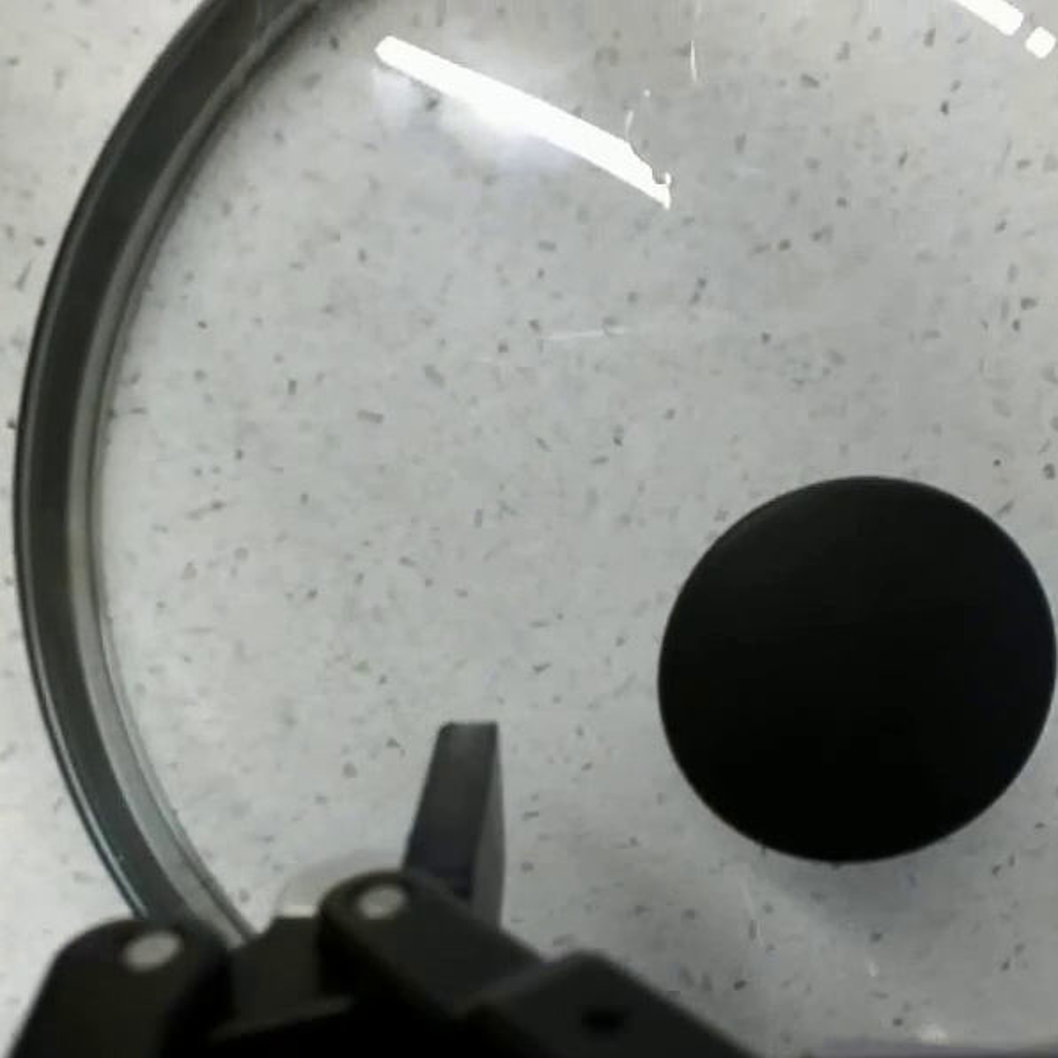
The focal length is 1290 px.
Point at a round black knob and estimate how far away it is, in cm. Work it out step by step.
Position in the image: (860, 669)
Edges: (658, 670), (1057, 670)
Size in the image = 1057 − 658 = 399 px
Real size ≈ 5.8 cm
Distance = focal length × real size ÷ size in the image = 1290 × 5.8 ÷ 399 = 18.8 cm
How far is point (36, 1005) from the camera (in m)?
0.098
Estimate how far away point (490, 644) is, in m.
0.251
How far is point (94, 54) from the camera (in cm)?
22.0
